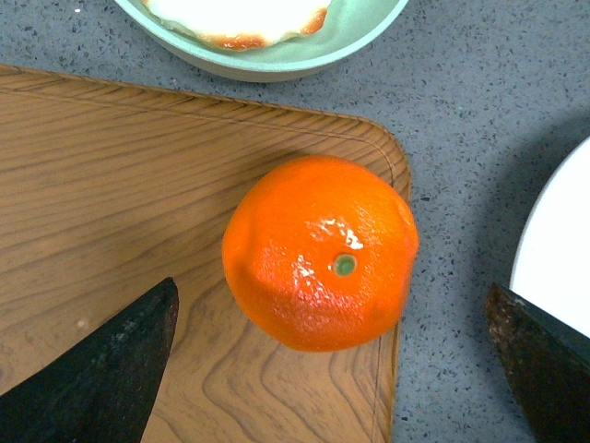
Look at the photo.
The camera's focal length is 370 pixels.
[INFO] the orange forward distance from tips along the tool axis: 2 centimeters
